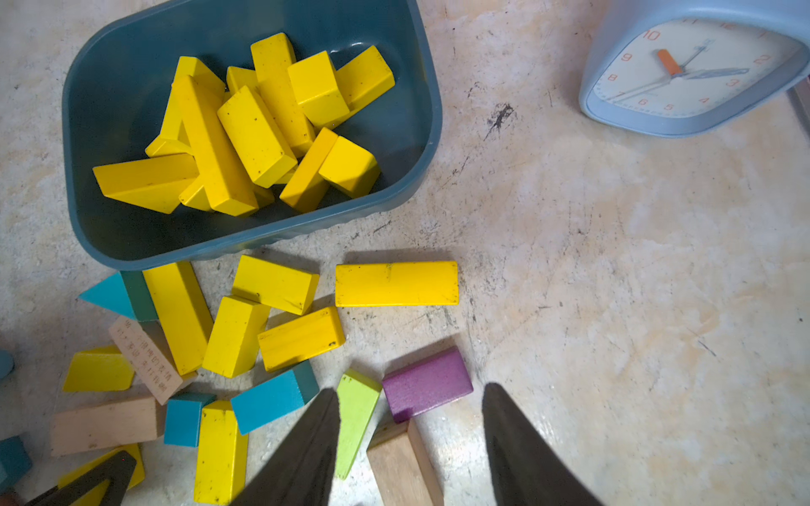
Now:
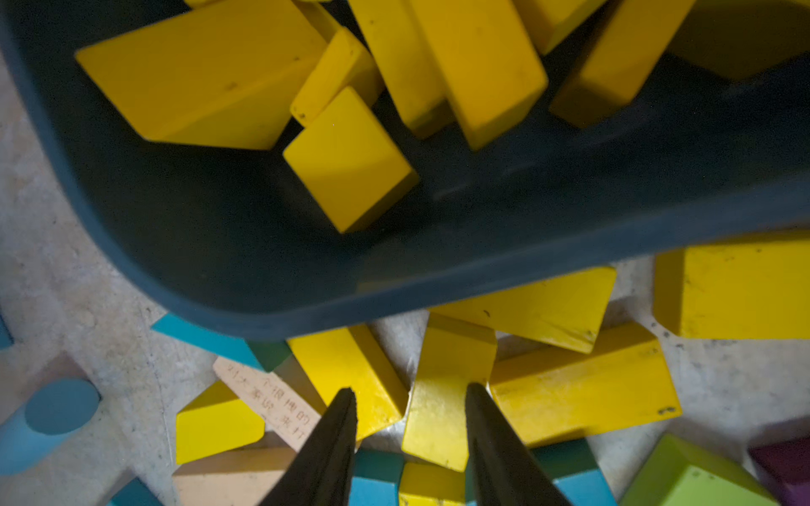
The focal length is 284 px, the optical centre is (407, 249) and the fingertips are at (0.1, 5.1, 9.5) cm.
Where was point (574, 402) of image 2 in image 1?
[292, 341]
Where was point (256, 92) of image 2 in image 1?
[161, 187]
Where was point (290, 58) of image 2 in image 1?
[181, 178]
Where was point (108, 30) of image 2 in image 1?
[107, 159]
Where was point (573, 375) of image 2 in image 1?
[293, 326]
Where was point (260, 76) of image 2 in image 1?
[164, 183]
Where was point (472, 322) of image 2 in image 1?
[251, 299]
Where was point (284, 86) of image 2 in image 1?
[175, 187]
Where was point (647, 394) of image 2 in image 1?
[324, 335]
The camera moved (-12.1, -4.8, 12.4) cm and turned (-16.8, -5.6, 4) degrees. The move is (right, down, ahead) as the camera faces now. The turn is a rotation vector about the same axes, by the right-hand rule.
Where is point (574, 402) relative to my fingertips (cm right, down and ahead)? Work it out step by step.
Same point in image 1: (292, 341)
Lens distortion: small
With the camera's turn undone = (292, 341) rotated by (16.8, 5.6, -4) degrees = (332, 259)
Disparity in x = 332 − 574 = -242 px
Pixels from centre = 332 − 407 = -75 px
Depth = (focal length × move right − pixels from centre × move ahead) / disparity = (284 × (-12.1) − (-75) × 12.4) / (-242) = (-3436.4 − (-930)) / (-242) = -2506.4 / (-242) = 10.4 cm
Right of the camera ≈ 6.1 cm
Down from the camera ≈ 5.2 cm
Offset = (right, down, depth) − fingertips = (6.1, 5.2, 10.4) − (0.1, 5.1, 9.5) = (6.0, 0.1, 0.9) cm
Between the fingers? no
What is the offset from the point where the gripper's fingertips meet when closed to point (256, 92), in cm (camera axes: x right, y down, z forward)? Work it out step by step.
Same point in image 1: (161, 187)
Lens distortion: small
With the camera's turn undone = (161, 187) rotated by (16.8, 5.6, -4) degrees = (178, 118)
Disparity in x = 178 − 256 = -78 px
Pixels from centre = 178 − 407 = -229 px
Depth = (focal length × move right − pixels from centre × move ahead) / disparity = (284 × (-12.1) − (-229) × 12.4) / (-78) = (-3436.4 − (-2839.6)) / (-78) = -596.8 / (-78) = 7.7 cm
Right of the camera ≈ -4.1 cm
Down from the camera ≈ -4.0 cm
Offset = (right, down, depth) − fingertips = (-4.1, -4.0, 7.7) − (0.1, 5.1, 9.5) = (-4.2, -9.1, -1.8) cm
Between the fingers? no
